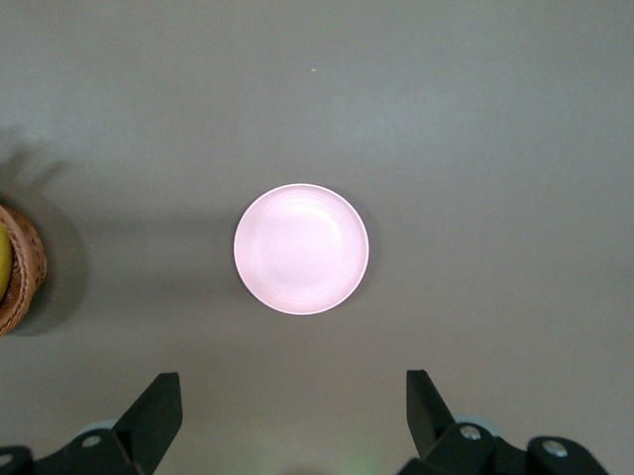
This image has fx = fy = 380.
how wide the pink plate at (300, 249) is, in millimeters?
About 199 mm

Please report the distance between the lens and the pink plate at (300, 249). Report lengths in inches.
About 22.7 in

